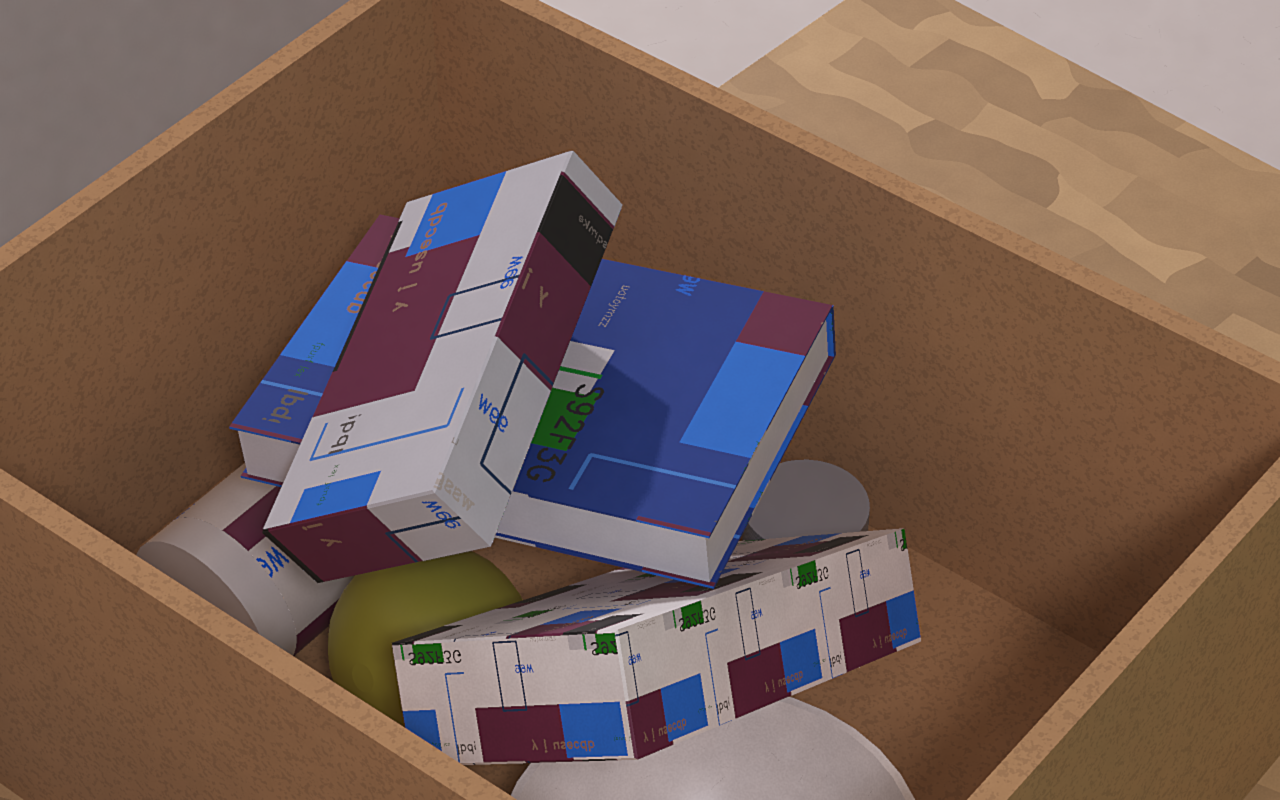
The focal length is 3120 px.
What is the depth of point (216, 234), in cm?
114.0
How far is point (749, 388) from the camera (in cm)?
104.0
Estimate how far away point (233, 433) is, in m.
1.21
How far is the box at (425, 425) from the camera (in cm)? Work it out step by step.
Actual size ≈ 15.3 cm
Endpoints: (361, 573), (542, 160)
Size in pixels = √((542 - 361)² + (573 - 160)²) = 451 px
Distance from the camera = focal length · actual size / size in pixels = 3120 · 15.3 / 451 = 105.8 cm
